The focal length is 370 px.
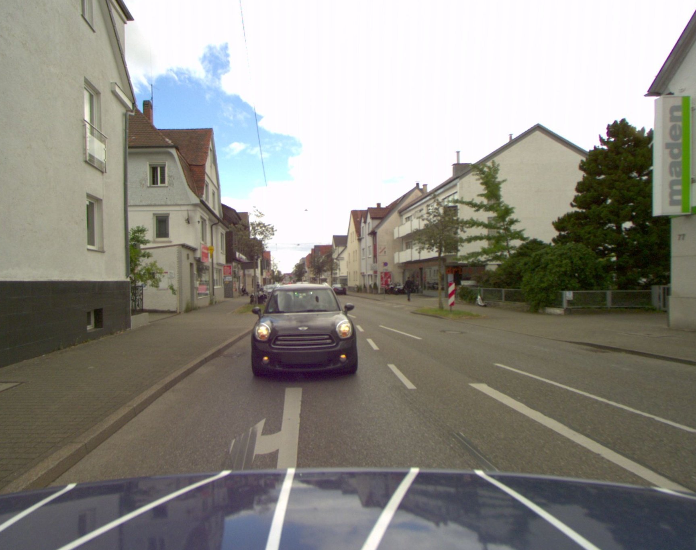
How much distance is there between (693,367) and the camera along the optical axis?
25.3 feet

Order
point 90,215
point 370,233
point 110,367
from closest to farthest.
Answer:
point 110,367 < point 90,215 < point 370,233

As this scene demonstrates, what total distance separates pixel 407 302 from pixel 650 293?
1415 centimetres

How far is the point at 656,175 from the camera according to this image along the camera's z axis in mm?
11142

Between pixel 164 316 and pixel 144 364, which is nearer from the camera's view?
pixel 144 364

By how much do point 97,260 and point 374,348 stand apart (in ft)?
24.9

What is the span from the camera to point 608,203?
18.8 metres

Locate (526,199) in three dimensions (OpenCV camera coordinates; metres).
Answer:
(12.88, -5.51, 29.88)

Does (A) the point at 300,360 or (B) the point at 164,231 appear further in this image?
(B) the point at 164,231

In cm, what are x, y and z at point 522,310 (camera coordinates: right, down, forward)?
(769, 166, 1810)

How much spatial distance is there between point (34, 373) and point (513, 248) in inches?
955

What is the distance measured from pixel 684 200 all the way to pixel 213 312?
18262mm

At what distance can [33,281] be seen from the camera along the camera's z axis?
248 inches

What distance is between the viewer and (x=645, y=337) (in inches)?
431

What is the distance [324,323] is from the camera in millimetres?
6341

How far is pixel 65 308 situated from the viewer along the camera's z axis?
7.29 meters

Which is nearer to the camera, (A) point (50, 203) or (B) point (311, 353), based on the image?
(B) point (311, 353)

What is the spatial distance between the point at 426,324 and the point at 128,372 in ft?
37.1

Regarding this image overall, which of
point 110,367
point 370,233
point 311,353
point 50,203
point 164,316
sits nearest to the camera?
point 311,353

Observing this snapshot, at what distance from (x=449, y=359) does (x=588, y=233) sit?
39.3 ft

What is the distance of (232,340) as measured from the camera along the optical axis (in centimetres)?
991

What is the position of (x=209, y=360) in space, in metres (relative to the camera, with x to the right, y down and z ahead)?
(-2.96, 1.81, 7.31)

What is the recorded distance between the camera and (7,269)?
564 centimetres
